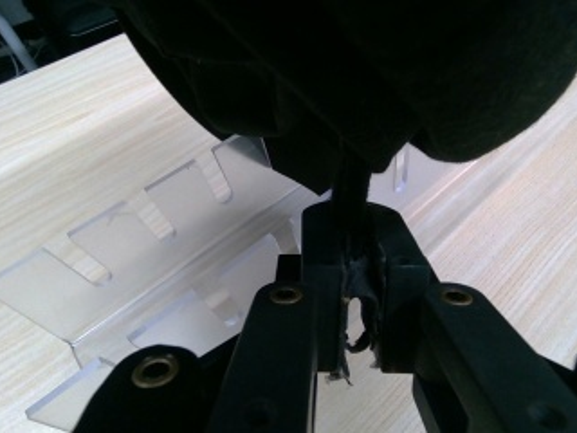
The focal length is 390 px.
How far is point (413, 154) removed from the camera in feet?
0.690

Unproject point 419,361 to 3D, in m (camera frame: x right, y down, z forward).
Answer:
(0.027, 0.030, 0.080)

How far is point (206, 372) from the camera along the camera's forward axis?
0.064m

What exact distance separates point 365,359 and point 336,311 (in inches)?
5.03

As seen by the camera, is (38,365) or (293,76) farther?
(38,365)

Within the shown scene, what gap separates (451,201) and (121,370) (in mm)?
234

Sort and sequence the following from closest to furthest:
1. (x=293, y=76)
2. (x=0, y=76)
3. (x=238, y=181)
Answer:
(x=293, y=76) → (x=238, y=181) → (x=0, y=76)

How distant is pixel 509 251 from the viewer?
222 millimetres

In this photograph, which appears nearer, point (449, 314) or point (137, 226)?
point (449, 314)

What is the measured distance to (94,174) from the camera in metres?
0.305

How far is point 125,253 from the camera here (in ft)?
0.669

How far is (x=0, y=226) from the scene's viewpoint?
28.3cm

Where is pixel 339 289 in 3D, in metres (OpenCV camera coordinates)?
(0.011, 0.015, 0.082)

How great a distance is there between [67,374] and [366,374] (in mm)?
156

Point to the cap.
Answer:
(435, 78)

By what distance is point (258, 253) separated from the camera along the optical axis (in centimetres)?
16.7

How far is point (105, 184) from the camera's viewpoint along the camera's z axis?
0.297 meters

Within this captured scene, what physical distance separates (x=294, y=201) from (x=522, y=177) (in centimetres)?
15.5
